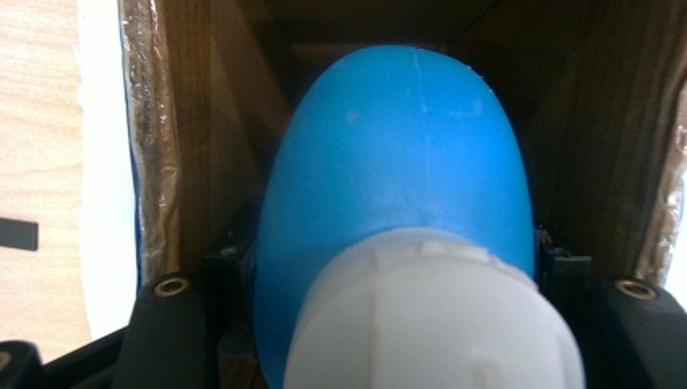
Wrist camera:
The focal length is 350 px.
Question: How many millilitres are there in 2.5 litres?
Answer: There are 2,500 millilitres in 2.5 litres.

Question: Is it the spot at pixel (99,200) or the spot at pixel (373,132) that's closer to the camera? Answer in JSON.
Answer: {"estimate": "spot at pixel (373,132)"}

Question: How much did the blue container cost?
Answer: I can't tell its price from the photo.

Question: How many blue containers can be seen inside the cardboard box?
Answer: Just one

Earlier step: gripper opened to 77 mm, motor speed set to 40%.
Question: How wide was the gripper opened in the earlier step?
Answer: The gripper was opened to 77 mm.

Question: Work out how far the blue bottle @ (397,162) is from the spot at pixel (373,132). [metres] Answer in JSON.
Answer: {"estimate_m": 0.008}

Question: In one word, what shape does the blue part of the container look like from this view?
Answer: Oval

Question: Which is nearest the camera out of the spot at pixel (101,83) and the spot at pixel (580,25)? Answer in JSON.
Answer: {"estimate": "spot at pixel (580,25)"}

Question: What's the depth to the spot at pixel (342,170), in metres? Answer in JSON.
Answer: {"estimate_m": 0.072}

